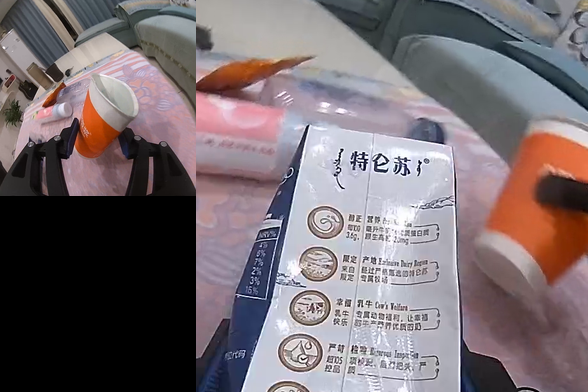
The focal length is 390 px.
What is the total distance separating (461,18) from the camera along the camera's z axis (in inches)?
44.43

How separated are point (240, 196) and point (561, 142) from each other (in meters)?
0.196

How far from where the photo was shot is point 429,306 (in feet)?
0.328

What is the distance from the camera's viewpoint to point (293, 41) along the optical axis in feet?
1.774

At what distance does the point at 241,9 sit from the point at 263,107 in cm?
50.8

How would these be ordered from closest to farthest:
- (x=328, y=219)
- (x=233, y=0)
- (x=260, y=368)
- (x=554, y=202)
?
(x=260, y=368) < (x=328, y=219) < (x=554, y=202) < (x=233, y=0)

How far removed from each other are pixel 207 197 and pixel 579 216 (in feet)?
0.698

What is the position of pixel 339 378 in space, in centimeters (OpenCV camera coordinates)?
(-1.1, 4.2, 8.3)

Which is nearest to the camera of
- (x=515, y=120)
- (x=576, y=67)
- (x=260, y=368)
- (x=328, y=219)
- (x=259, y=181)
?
(x=260, y=368)

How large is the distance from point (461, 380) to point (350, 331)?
0.030 metres

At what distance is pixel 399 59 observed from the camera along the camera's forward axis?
1134mm

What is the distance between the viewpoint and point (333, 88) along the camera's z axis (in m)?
0.292

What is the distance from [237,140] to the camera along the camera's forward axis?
207 millimetres

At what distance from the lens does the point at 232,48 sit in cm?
42.7

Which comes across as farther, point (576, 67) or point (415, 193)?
point (576, 67)

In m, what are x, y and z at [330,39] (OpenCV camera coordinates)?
(-0.099, -0.273, 0.635)

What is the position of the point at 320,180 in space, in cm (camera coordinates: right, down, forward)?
(-2.2, -0.5, 12.2)

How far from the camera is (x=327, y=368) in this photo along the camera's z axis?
0.085m

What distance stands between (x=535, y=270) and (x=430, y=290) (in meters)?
0.122

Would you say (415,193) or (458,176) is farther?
(458,176)

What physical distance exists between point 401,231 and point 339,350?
0.134 feet

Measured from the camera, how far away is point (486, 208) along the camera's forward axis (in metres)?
0.342

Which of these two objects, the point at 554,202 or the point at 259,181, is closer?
the point at 554,202
